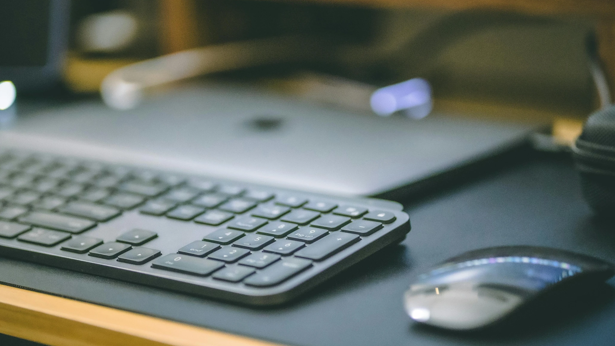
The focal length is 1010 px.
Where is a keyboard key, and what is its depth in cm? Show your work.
Position in the image: (57, 222)
Opposite edges: (19, 217), (95, 225)
Size in pixels = √((95 - 19)² + (225 - 217)²) = 76 px
Actual size ≈ 4.2 cm
Distance from the camera = focal length · actual size / size in pixels = 1010 · 4.2 / 76 = 55.8 cm
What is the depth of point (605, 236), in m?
0.56
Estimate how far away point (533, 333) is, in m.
0.47
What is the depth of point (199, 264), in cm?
50.8
